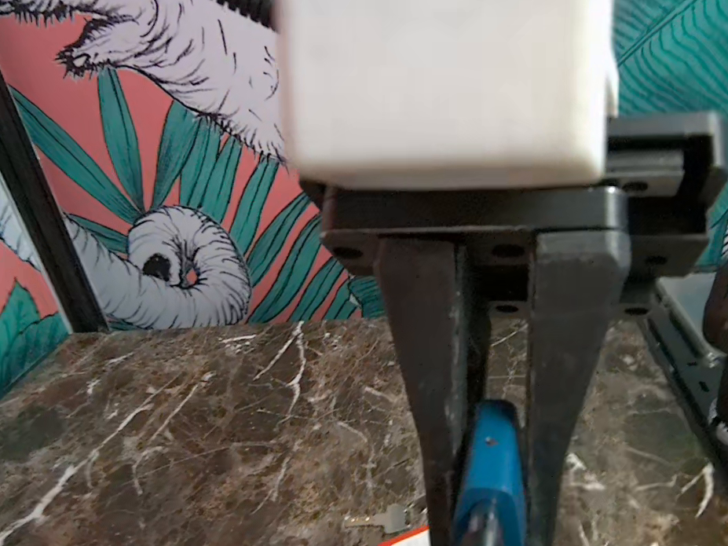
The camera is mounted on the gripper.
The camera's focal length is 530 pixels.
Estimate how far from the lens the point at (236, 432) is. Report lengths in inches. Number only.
20.7
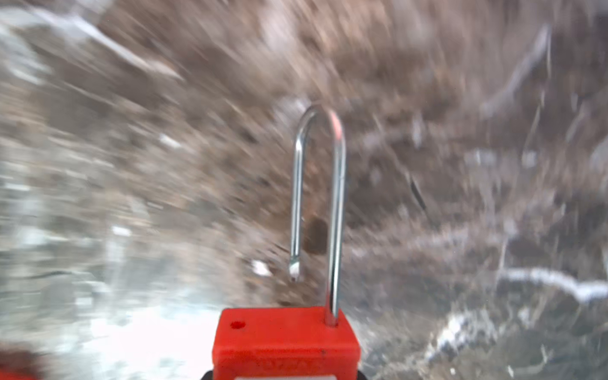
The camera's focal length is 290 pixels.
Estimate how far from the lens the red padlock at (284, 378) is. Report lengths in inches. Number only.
2.8
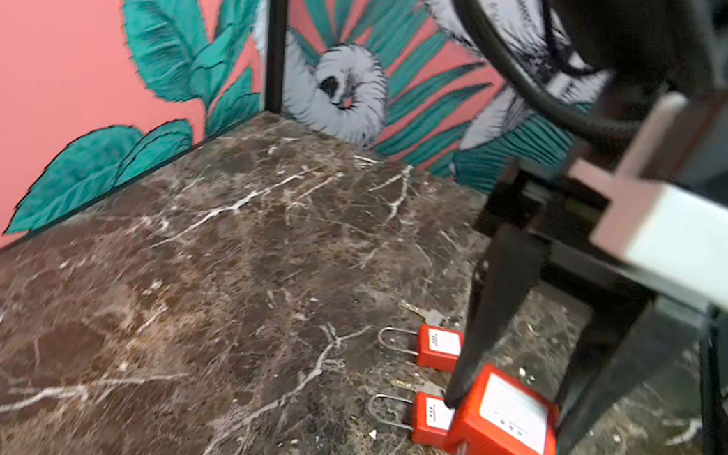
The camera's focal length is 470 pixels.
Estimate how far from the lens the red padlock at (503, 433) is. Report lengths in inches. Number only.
7.6
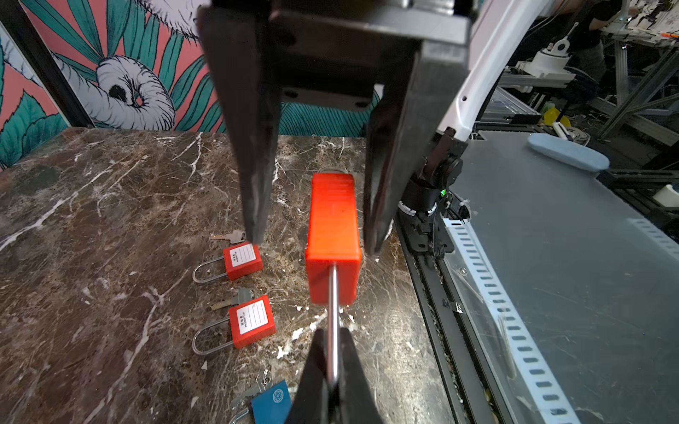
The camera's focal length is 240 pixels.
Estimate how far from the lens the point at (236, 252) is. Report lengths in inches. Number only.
12.9
